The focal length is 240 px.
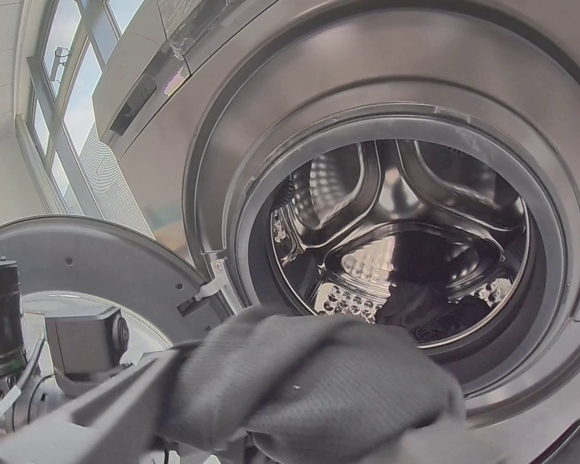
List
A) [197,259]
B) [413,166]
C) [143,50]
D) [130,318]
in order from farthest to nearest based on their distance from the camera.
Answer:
[413,166], [197,259], [130,318], [143,50]

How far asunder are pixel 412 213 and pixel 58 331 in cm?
50.7

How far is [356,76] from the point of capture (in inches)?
5.69

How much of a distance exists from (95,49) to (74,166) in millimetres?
1551

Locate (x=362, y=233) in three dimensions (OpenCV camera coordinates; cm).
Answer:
(15.3, 0.3, 50.8)

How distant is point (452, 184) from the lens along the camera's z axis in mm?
387

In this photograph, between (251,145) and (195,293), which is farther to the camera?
(195,293)

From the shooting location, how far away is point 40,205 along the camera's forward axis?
6.843 ft

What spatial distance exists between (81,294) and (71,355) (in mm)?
167

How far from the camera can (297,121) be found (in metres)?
0.176

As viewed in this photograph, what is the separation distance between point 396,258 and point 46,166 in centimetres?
387.7

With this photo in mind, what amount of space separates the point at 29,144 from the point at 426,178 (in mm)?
4058

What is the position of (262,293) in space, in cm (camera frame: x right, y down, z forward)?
(-3.3, 7.6, 29.2)

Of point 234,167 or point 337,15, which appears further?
point 234,167

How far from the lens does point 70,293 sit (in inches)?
7.36

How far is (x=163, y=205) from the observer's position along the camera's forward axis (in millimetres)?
279

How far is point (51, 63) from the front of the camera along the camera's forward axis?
1222 millimetres

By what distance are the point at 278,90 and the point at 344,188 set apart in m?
0.333

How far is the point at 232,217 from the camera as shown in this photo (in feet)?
0.802

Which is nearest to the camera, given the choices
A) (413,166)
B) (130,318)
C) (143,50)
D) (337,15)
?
(337,15)

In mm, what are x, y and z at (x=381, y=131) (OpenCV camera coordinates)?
(61, -64, 150)

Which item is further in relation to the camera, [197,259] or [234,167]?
[197,259]

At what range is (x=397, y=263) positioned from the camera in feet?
1.692
